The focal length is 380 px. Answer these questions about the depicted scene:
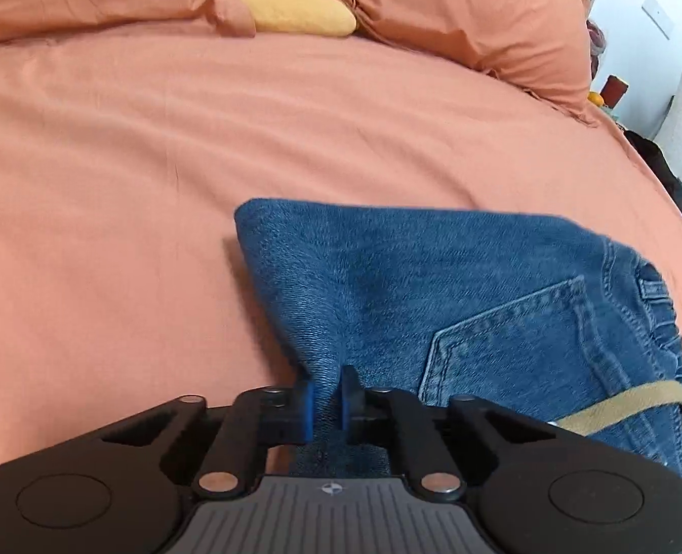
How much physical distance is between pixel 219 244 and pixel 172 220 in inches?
1.51

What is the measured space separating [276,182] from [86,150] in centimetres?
16.2

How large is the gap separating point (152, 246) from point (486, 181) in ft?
1.00

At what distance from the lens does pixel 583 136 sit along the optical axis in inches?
23.92

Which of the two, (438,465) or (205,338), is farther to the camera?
(205,338)

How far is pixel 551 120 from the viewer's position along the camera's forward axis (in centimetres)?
58.2

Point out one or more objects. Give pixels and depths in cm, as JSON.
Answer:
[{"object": "orange bed", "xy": [101, 171], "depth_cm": 22.7}]

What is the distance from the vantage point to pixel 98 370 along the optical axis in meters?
0.15

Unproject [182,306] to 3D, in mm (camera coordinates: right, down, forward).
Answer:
(-85, 16, 187)

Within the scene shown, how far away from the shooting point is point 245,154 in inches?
10.74

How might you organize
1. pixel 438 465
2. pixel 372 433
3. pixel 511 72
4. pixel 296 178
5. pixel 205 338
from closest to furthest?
pixel 438 465
pixel 372 433
pixel 205 338
pixel 296 178
pixel 511 72

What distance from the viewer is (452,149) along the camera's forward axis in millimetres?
363

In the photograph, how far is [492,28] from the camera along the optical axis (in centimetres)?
58.4

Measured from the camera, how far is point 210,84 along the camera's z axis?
1.064 ft

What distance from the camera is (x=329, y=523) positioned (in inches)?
2.02

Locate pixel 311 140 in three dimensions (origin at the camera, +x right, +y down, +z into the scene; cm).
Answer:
(-2.5, -11.7, 30.4)

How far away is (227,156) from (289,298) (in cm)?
15.7

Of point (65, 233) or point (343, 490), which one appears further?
point (65, 233)
